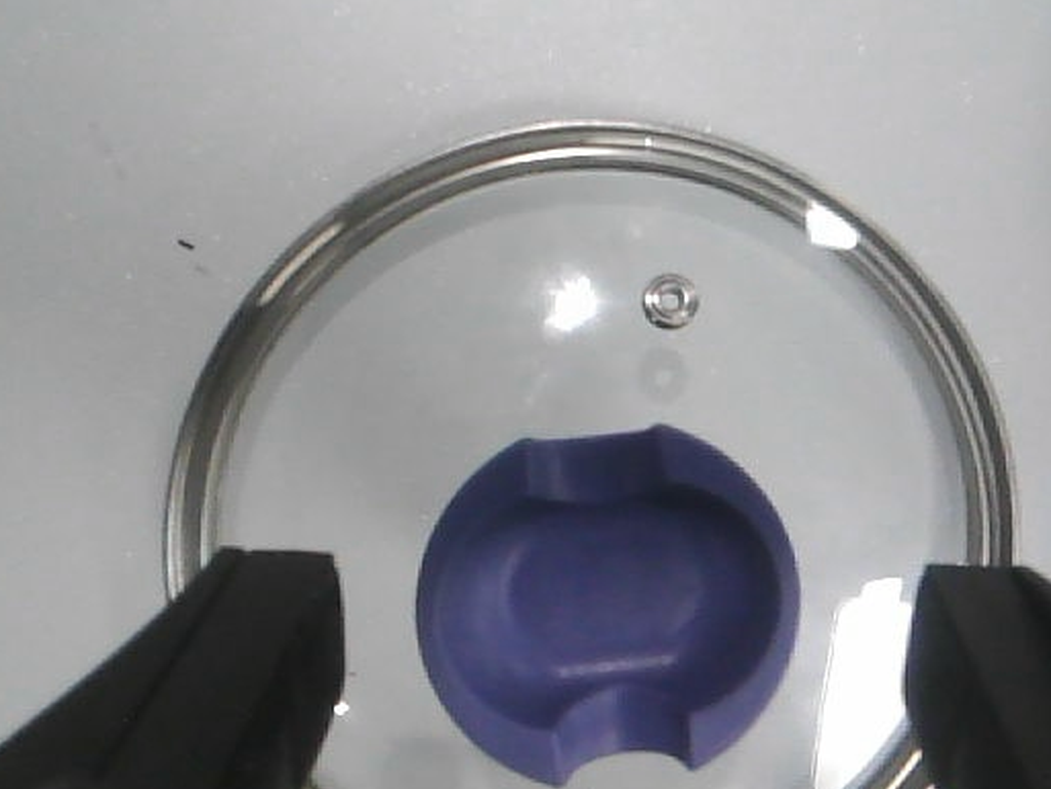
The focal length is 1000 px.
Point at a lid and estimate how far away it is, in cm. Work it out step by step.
Position in the image: (584, 351)
Edges: (169, 526), (1011, 526)
Size in pixels = 1011 - 169 = 842 px
True size ~ 17.6 cm
Distance from the camera = focal length * true size / size in pixels = 1000 * 17.6 / 842 = 20.9 cm
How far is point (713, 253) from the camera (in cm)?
21.6
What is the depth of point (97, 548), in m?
0.211
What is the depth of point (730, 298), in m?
0.217
